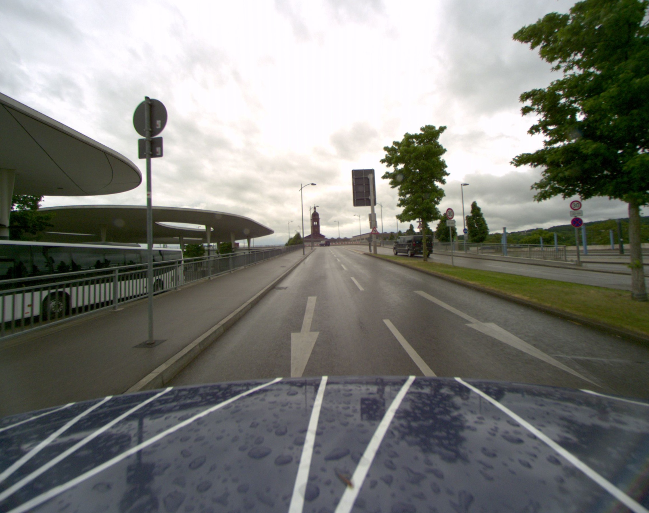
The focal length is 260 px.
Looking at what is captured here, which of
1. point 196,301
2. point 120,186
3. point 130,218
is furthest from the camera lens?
point 130,218

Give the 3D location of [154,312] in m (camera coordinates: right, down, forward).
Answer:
(-4.10, 1.35, 6.33)

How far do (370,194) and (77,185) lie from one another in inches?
853

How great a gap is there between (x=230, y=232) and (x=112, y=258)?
32151 millimetres

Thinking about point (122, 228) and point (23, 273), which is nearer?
point (23, 273)

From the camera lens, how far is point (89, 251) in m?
12.0

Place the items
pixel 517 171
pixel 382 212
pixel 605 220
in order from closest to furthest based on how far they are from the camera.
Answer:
1. pixel 517 171
2. pixel 382 212
3. pixel 605 220

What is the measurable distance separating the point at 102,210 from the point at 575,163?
32797mm

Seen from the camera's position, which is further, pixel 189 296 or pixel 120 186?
pixel 120 186

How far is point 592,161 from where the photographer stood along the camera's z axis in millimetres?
5090

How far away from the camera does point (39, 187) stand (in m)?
14.7

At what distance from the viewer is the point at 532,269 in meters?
14.5

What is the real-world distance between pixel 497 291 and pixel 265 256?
17091 mm

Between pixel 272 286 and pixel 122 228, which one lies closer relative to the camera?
pixel 272 286

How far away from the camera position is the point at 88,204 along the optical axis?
24194mm

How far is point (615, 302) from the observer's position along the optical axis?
567 cm

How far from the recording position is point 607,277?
38.0 feet

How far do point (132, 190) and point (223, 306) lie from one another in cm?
1692

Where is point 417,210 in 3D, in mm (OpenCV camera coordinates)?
(5169, -2520, 14165)

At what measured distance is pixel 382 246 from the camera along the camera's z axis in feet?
162

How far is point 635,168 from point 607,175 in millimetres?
770

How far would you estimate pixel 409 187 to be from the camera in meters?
14.1

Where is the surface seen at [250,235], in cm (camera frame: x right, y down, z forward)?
(-1500, -430, 5220)
